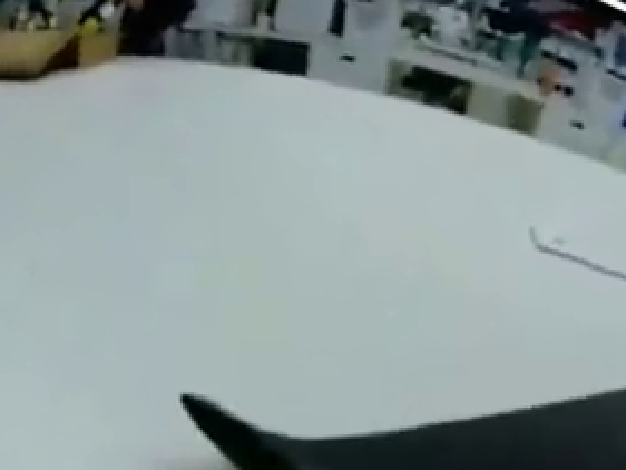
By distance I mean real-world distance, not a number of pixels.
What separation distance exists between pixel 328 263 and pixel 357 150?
0.960 ft

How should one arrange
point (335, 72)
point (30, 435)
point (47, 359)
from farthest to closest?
point (335, 72) > point (47, 359) > point (30, 435)

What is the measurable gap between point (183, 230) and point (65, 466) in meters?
0.211

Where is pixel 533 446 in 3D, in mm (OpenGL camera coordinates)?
(108, -100, -195)

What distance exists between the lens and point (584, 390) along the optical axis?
24.7 centimetres

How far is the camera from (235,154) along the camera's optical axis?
1.667ft

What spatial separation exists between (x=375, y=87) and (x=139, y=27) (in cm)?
131.4

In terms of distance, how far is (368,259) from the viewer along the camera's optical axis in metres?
0.349

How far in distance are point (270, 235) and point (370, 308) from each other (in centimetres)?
10.6

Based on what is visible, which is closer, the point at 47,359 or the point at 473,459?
the point at 473,459

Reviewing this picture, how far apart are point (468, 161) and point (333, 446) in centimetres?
55.0

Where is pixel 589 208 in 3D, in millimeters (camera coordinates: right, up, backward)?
(383, 48, -579)

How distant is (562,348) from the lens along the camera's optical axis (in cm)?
28.3

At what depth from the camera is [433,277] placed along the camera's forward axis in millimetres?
340

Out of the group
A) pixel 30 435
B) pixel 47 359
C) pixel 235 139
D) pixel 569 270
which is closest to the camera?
pixel 30 435

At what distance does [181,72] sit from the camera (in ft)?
3.167

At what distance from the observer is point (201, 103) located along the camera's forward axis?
71.3 centimetres

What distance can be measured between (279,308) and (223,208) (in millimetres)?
139

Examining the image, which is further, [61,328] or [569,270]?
[569,270]

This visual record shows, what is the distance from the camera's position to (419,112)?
0.909 m

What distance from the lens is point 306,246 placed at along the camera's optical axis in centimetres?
35.0

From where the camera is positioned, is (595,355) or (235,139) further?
(235,139)

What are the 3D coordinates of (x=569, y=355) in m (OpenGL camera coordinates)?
(0.173, -0.076, -0.278)
